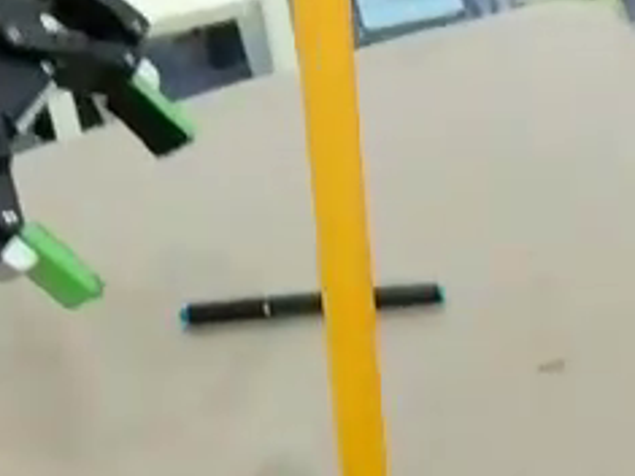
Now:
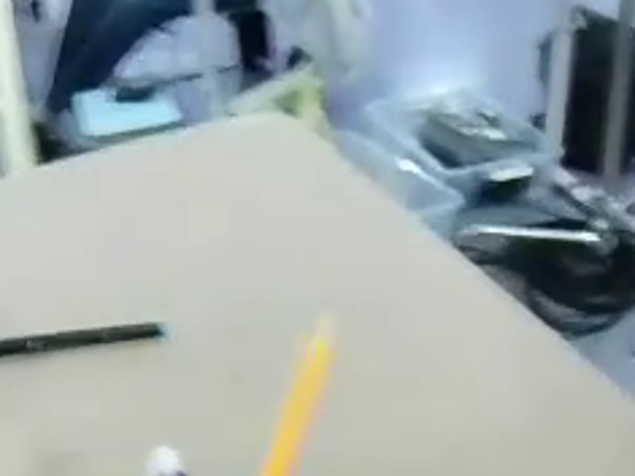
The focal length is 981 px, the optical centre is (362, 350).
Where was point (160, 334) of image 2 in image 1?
[438, 298]
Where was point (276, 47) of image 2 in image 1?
out of view
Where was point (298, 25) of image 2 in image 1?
out of view
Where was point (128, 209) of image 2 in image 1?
[401, 120]
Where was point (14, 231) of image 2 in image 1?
[257, 147]
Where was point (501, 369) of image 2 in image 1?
out of view
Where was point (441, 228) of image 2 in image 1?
out of view
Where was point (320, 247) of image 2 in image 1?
out of view
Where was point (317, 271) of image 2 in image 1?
out of view
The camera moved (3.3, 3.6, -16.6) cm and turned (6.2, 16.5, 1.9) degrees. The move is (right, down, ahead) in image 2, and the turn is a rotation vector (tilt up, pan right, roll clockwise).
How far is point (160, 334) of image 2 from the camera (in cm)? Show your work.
Same point in image 1: (438, 298)
Lens distortion: small
With the camera's turn undone = (438, 298) rotated by (-6.2, -16.5, -1.9) degrees = (152, 407)
Parallax in y = 407 − 334 = 73 px
Pixels from centre = 407 − 350 = 57 px
Depth = (focal length × move down − pixels from centre × move ahead) ÷ parallax = (981 × 3.6 − 57 × (-16.6)) ÷ 73 = (3531.6 − (-946.2)) ÷ 73 = 4477.8 ÷ 73 = 61.3 cm
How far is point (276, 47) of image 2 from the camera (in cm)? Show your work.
Same point in image 1: out of view, so can't triangulate
Estimated depth ≈ 280.2 cm
